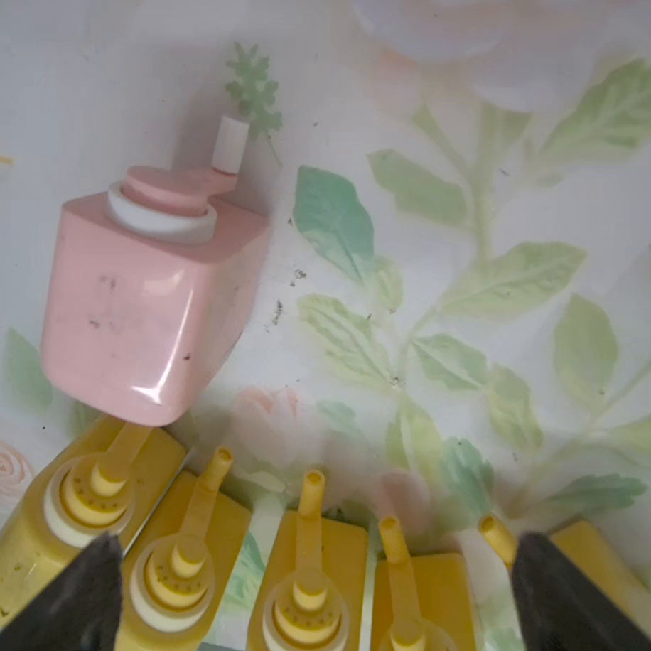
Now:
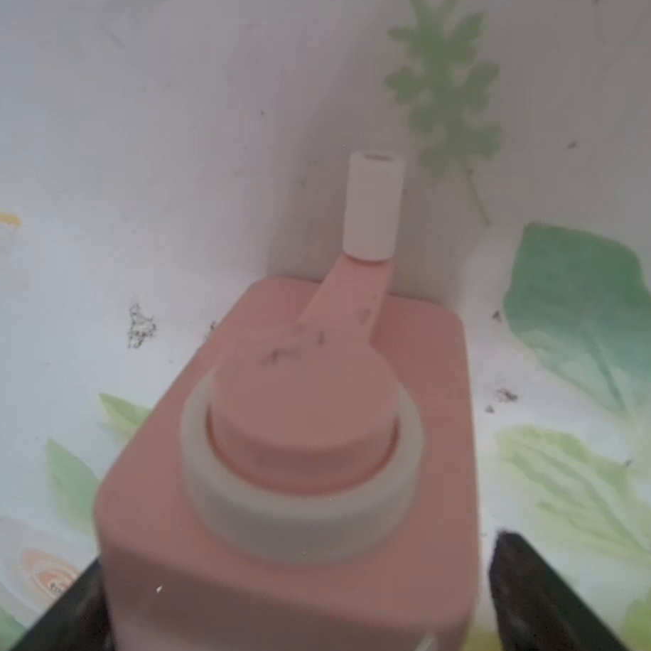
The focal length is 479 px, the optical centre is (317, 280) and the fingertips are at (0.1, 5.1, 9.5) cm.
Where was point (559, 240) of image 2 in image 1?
[316, 175]
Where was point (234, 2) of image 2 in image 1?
[149, 41]
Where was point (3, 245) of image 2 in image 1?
out of view
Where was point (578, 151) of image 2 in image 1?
[318, 127]
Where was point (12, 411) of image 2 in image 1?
out of view
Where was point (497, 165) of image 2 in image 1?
[282, 134]
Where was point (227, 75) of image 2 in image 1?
[144, 79]
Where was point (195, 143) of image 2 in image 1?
[124, 115]
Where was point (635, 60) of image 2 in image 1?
[336, 83]
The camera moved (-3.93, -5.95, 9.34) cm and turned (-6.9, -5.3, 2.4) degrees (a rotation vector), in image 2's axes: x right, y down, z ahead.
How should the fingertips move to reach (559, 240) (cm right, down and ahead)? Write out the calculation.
In image 1: (316, 175)
Lens distortion: small
With the camera's turn undone = (316, 175) rotated by (6.9, 5.3, -2.4) degrees = (355, 111)
Parallax in x = 355 - 559 = -204 px
Pixels from centre = 355 - 317 = 38 px
Depth = (focal length * move right - pixels from centre * move ahead) / parallax = (479 * (-3.93) - 38 * 9.34) / (-204) = (-1882.47 - 354.92) / (-204) = -2237.39 / (-204) = 11.0 cm
Right of the camera = (x - centre x) * depth / focal length = (559 - 317) * 11.0 / 479 = 5.6 cm
Down from the camera = (y - centre y) * depth / focal length = (240 - 280) * 11.0 / 479 = -0.9 cm
Offset = (right, down, depth) - fingertips = (5.6, -0.9, 11.0) - (0.1, 5.1, 9.5) = (5.5, -6.0, 1.5) cm
Is that point where the fingertips would close? no
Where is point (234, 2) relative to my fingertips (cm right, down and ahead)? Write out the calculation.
In image 1: (149, 41)
Lens distortion: small
With the camera's turn undone = (149, 41) rotated by (6.9, 5.3, -2.4) degrees = (176, -21)
Parallax in x = 176 - 234 = -58 px
Pixels from centre = 176 - 317 = -141 px
Depth = (focal length * move right - pixels from centre * move ahead) / parallax = (479 * (-3.93) - (-141) * 9.34) / (-58) = (-1882.47 - (-1316.94)) / (-58) = -565.53 / (-58) = 9.8 cm
Right of the camera ≈ -1.7 cm
Down from the camera ≈ -5.3 cm
Offset = (right, down, depth) - fingertips = (-1.7, -5.3, 9.8) - (0.1, 5.1, 9.5) = (-1.8, -10.4, 0.3) cm
Is that point where the fingertips would close? no
